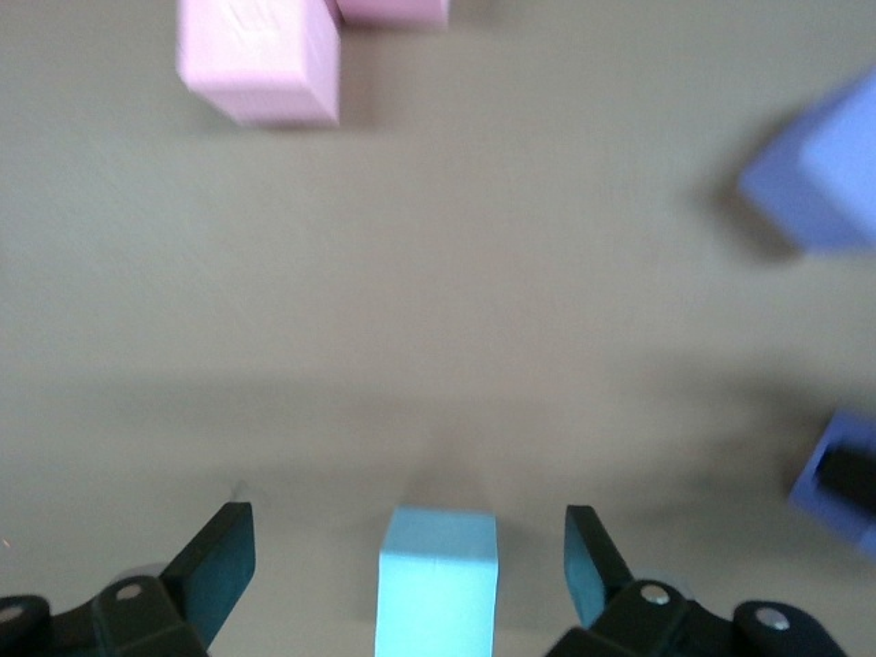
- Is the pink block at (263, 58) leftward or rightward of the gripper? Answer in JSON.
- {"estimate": "left"}
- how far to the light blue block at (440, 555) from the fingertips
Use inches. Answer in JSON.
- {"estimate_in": 4.6}
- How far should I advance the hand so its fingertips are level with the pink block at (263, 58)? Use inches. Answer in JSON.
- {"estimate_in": 3.7}
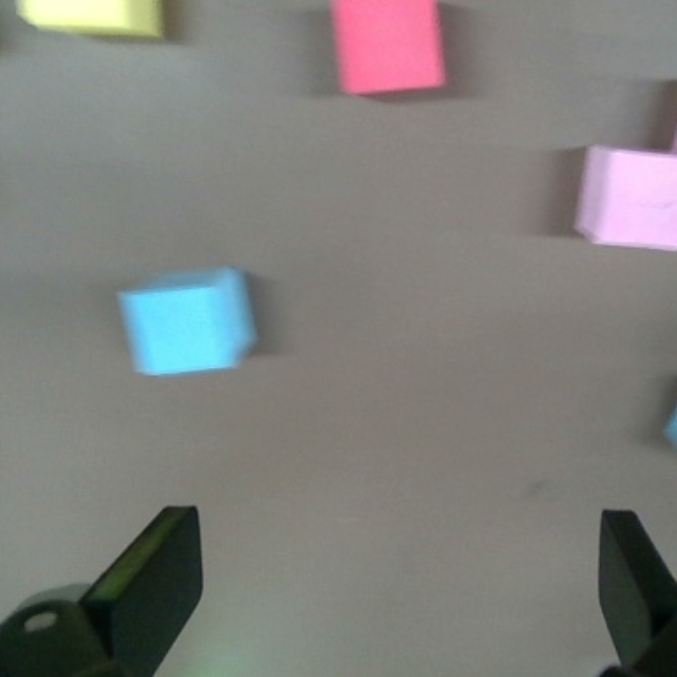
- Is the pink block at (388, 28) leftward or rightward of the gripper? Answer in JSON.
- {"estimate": "left"}
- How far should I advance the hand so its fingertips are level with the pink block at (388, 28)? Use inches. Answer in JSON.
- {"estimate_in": 10.9}
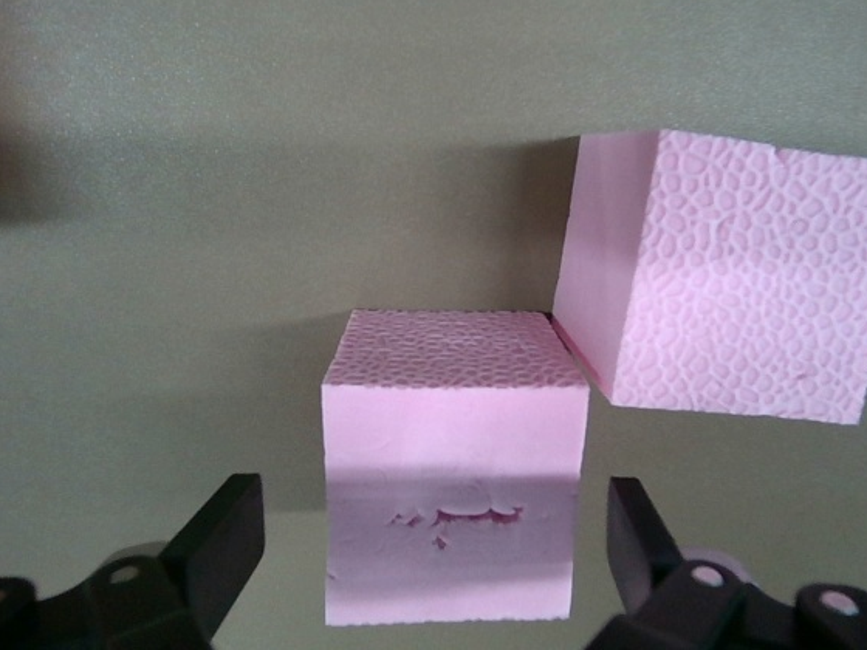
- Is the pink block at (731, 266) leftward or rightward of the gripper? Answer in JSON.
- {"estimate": "right"}
